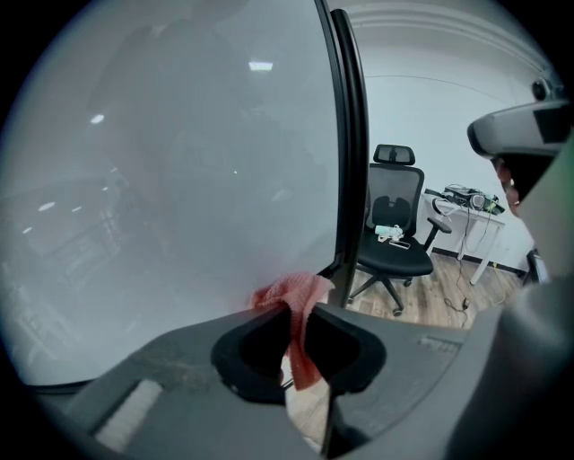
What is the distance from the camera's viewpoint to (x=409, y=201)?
0.886 m

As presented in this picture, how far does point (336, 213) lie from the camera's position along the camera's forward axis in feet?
0.457

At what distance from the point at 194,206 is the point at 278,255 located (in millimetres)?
71

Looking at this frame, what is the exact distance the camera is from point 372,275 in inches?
40.52

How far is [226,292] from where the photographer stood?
0.092 m

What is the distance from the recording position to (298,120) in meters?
0.084

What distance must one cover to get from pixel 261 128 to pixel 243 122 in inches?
0.47

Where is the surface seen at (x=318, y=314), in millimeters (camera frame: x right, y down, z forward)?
(19, 53, 81)

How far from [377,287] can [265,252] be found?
4.312 ft

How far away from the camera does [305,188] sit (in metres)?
0.107

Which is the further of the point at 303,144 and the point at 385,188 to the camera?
the point at 385,188

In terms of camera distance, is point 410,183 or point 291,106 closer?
point 291,106

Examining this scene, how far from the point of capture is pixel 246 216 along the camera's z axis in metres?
0.086

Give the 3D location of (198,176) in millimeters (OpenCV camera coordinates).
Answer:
(-49, -31, 62)

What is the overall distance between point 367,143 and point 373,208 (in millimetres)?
1100

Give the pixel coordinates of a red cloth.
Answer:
(290, 294)

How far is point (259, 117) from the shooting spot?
0.227 feet

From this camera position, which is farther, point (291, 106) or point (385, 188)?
point (385, 188)
